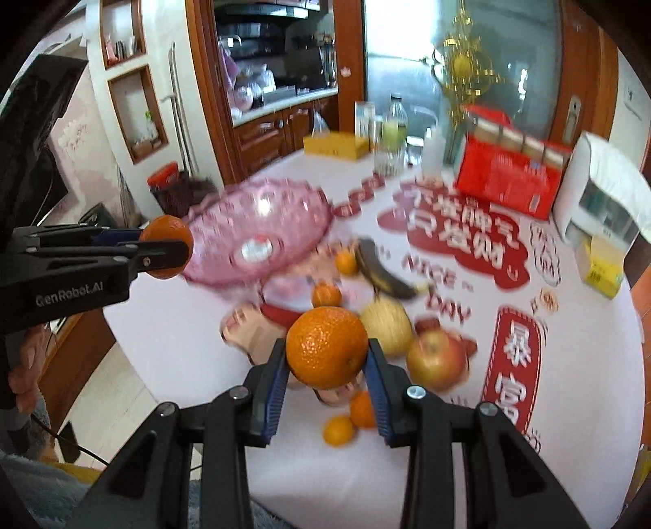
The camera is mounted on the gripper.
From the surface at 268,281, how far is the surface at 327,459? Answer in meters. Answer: 0.263m.
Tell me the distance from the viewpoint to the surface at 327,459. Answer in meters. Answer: 0.214m.
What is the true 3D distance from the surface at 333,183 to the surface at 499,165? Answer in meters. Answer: 0.402m.
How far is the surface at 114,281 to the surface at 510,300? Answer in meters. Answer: 0.463m.
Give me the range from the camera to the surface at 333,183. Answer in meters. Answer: 0.560m.
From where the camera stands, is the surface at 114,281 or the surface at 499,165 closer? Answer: The surface at 114,281.
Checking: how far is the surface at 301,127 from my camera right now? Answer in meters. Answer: 1.647m.
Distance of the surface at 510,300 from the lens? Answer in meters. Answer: 0.325m.
